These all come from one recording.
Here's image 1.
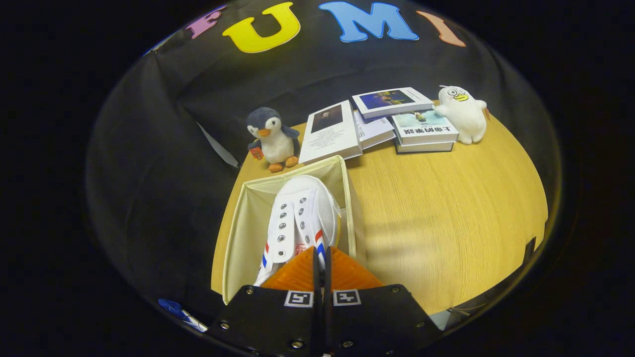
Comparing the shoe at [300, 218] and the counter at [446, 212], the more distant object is the counter.
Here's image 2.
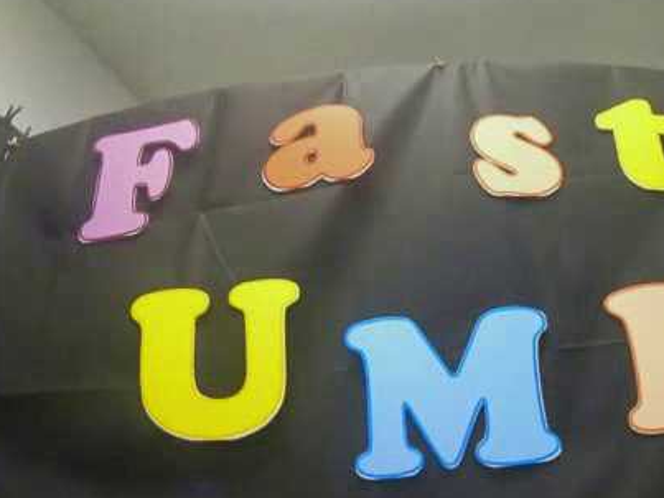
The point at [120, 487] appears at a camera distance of 0.897 m.
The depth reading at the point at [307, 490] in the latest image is 0.848 m.
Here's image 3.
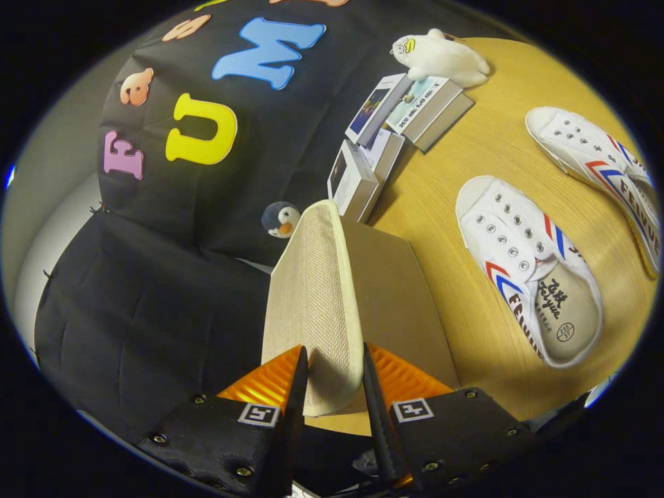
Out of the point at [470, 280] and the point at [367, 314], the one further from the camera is the point at [470, 280].
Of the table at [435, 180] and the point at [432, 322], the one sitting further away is the table at [435, 180].
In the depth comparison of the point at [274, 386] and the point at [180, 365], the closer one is the point at [274, 386].
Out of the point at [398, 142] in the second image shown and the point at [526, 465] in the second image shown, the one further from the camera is the point at [398, 142] in the second image shown.
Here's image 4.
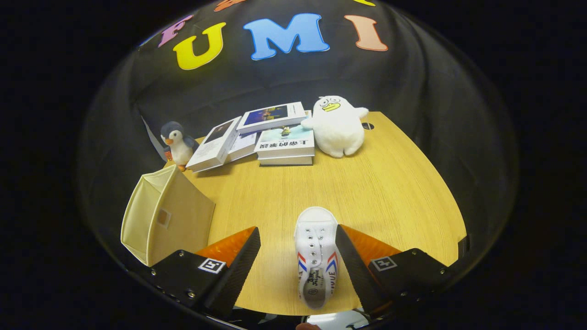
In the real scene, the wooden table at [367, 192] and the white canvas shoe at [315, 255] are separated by 0.218 m, point to point.
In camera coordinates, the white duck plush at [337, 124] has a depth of 0.377 m.
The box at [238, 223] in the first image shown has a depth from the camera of 0.243 m.
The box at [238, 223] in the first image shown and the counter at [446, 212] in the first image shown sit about 0.409 m from each other.
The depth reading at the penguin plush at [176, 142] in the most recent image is 0.431 m.
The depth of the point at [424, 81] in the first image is 0.475 m.
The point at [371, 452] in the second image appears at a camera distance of 0.858 m.
